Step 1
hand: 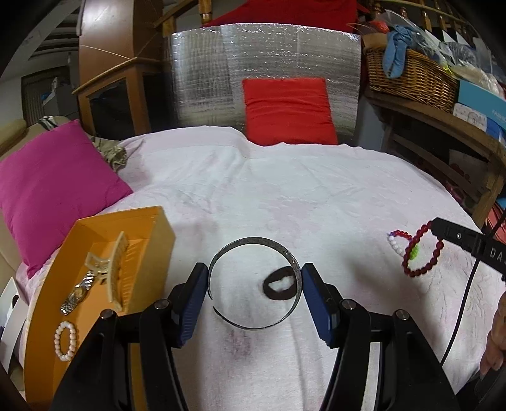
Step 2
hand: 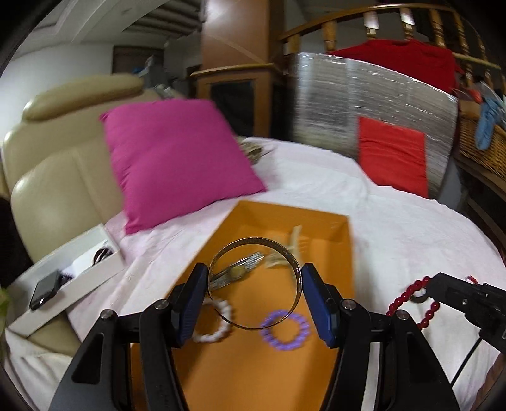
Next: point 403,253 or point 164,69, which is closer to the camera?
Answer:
point 403,253
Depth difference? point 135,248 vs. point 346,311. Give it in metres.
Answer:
0.259 metres
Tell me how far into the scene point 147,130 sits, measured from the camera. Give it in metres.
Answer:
0.374 metres
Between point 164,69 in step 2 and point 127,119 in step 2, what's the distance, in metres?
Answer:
4.471 metres
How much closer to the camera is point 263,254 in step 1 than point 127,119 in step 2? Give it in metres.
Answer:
0.100 metres
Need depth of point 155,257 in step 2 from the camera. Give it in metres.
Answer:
0.311 metres
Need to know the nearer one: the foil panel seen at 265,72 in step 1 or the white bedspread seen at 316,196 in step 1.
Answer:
the white bedspread
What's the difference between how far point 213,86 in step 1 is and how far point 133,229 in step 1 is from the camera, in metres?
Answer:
0.537 metres
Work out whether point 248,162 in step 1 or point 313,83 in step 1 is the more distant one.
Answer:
point 313,83 in step 1
